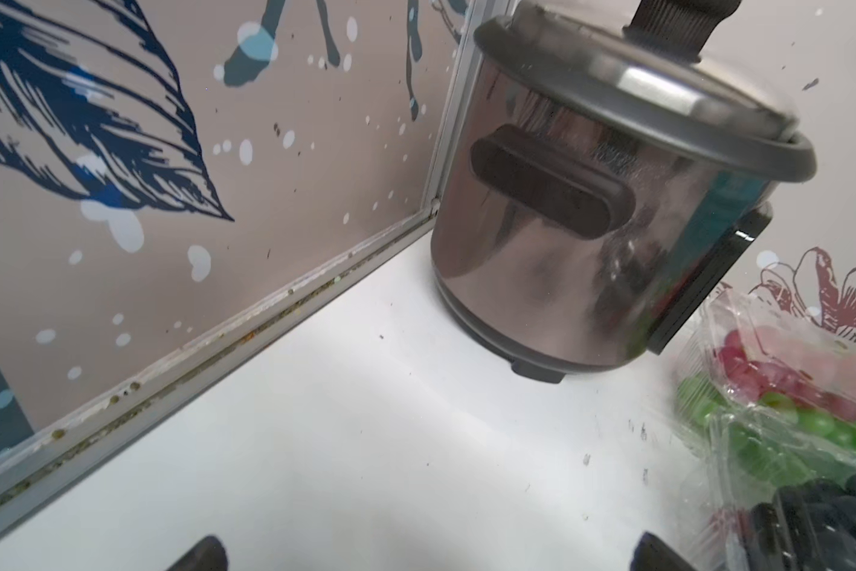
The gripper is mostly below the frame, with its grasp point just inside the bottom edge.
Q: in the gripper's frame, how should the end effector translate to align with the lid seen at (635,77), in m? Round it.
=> 0.09 to the right / 0.10 up
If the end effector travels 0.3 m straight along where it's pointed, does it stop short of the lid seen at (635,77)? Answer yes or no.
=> No.
